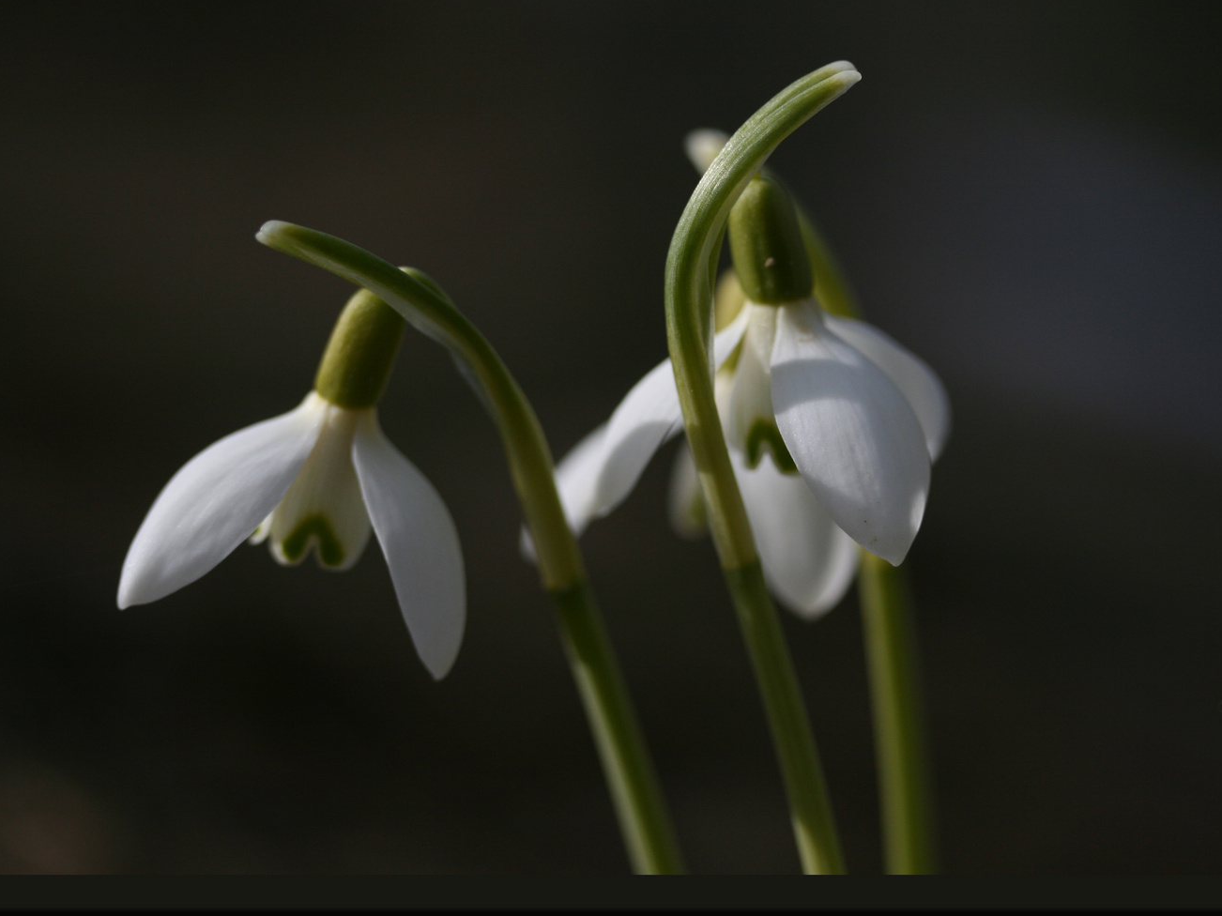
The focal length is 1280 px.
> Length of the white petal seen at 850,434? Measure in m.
0.017 meters
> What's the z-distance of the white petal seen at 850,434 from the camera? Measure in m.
0.079 meters
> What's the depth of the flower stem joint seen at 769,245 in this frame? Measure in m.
0.087 meters
